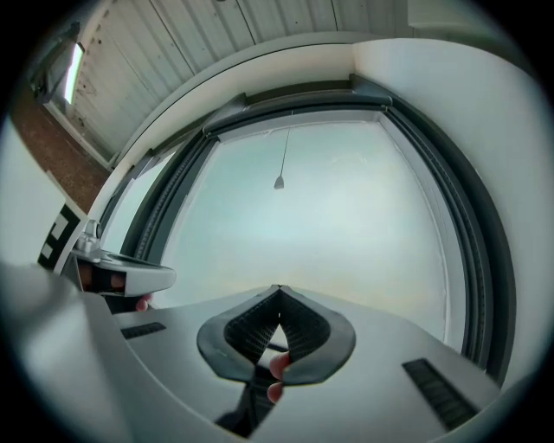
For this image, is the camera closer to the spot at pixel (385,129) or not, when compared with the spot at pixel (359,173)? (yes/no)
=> no
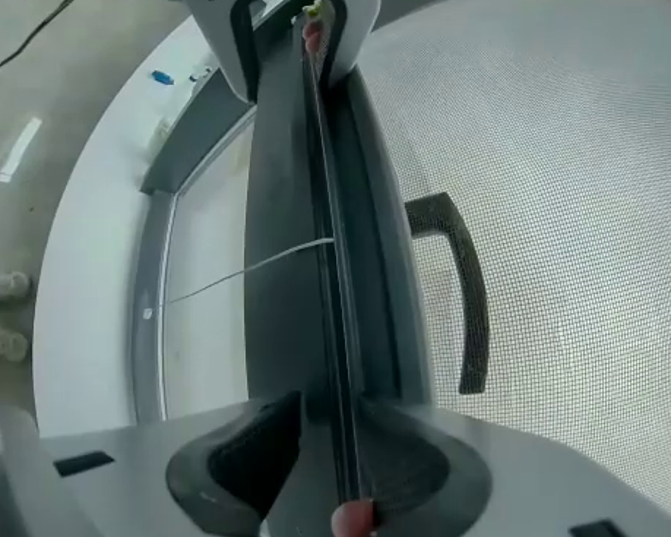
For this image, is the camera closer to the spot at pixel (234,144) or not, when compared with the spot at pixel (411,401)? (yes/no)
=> no
